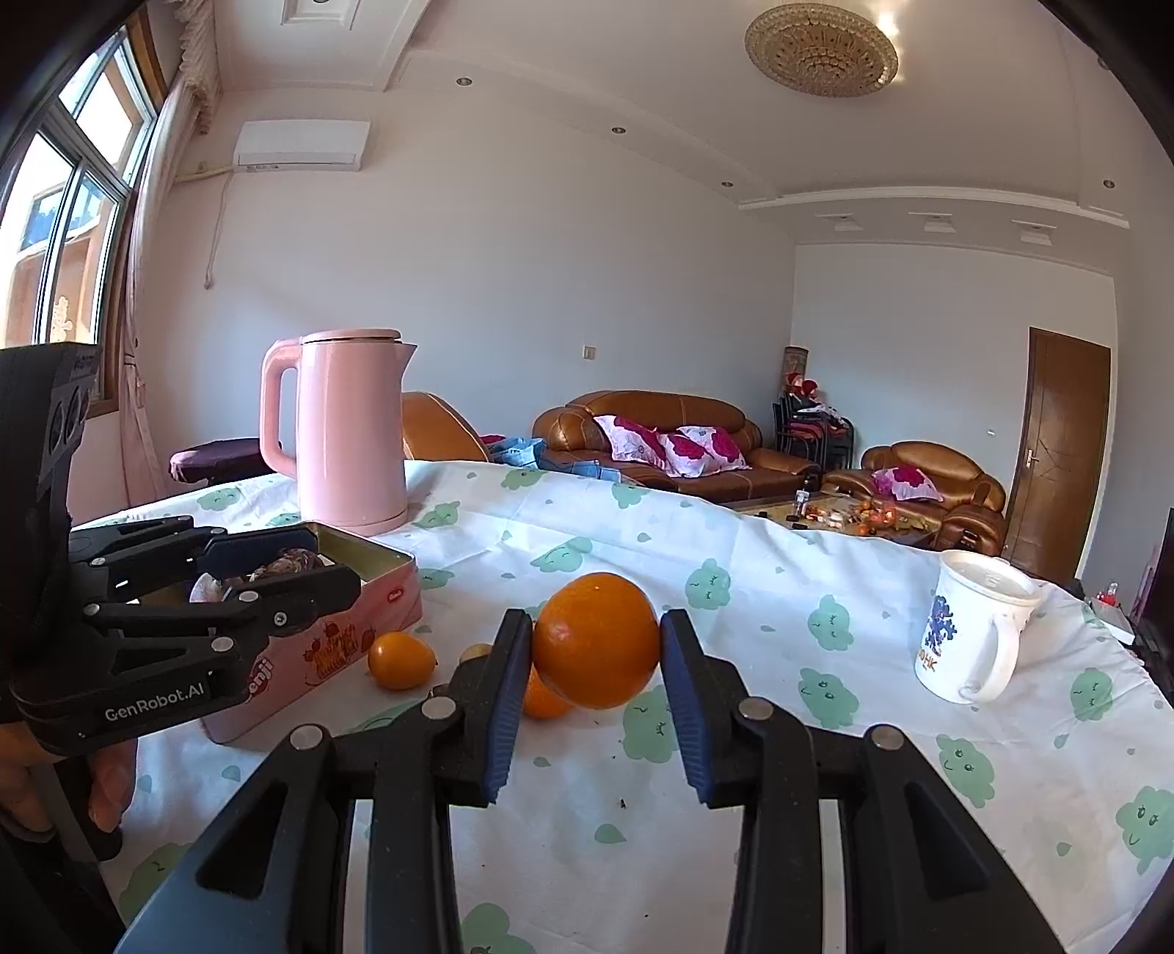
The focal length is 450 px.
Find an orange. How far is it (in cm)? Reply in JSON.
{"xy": [596, 634], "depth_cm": 11.0}
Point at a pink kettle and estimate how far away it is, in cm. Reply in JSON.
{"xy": [348, 465], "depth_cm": 43.7}
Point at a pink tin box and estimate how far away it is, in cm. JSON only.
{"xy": [295, 664], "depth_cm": 20.7}
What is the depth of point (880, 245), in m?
3.181
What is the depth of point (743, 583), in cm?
40.2
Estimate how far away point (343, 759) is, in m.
0.063
